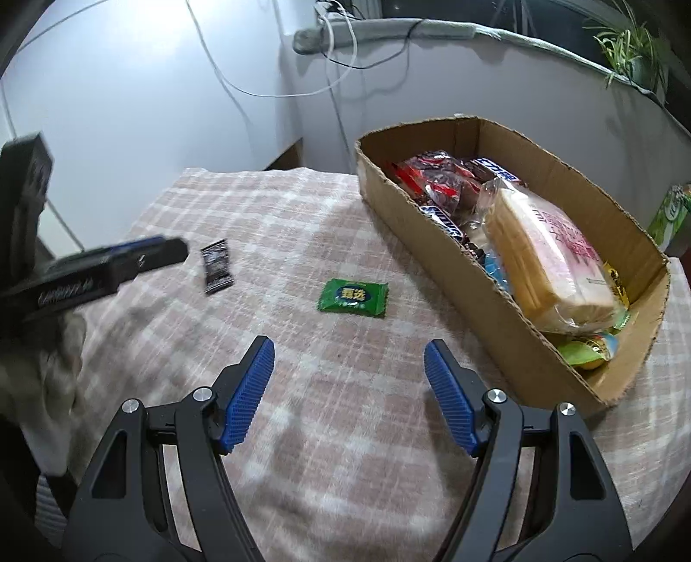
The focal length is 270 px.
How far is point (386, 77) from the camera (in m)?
0.484
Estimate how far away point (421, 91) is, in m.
0.480
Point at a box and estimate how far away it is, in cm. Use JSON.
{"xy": [536, 371], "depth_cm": 9.6}
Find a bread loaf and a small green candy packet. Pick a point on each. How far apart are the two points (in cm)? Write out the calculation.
Bread loaf: at (562, 291), depth: about 10.4 cm
Small green candy packet: at (341, 295), depth: about 17.9 cm
Difference across the image: about 11.5 cm
Depth difference = 17.9 - 10.4 = 7.5 cm
Total distance = sqrt(difference across the image^2 + depth difference^2) = sqrt(11.5^2 + 7.5^2) = 13.7 cm
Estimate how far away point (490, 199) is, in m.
0.163
